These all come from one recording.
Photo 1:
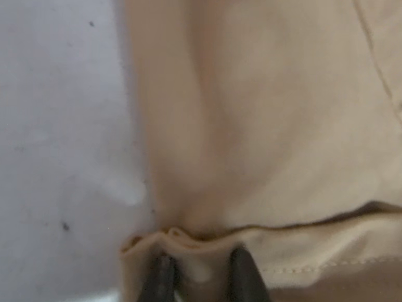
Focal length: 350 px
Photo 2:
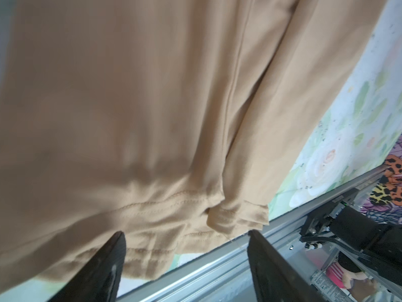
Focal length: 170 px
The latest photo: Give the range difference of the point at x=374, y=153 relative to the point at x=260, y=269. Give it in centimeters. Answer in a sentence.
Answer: Along the viewing axis, the point at x=374, y=153 lies beyond the point at x=260, y=269 by 29.8 cm.
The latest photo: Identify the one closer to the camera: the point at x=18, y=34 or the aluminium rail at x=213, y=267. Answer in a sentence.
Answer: Between the point at x=18, y=34 and the aluminium rail at x=213, y=267, the one more in the foreground is the point at x=18, y=34.
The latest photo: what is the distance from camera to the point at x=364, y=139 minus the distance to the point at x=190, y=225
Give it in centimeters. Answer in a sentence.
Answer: The distance from the camera to the point at x=364, y=139 exceeds that to the point at x=190, y=225 by 16.9 cm.
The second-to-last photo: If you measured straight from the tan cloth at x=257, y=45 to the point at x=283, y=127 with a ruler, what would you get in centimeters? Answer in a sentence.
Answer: The vector from the tan cloth at x=257, y=45 to the point at x=283, y=127 has a length of 2.2 cm.
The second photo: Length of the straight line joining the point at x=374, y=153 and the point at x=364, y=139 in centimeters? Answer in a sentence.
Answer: The distance from the point at x=374, y=153 to the point at x=364, y=139 is 11.1 cm.
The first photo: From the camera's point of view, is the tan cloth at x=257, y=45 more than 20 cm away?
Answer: no
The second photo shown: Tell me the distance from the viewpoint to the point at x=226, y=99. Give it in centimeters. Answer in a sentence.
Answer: Measured from the camera, the point at x=226, y=99 is 11.1 cm away.
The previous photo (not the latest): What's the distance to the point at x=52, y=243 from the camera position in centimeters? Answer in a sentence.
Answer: The distance from the camera to the point at x=52, y=243 is 9.9 cm.
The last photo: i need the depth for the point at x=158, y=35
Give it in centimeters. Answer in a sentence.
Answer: The z-distance from the camera to the point at x=158, y=35 is 7.7 cm.
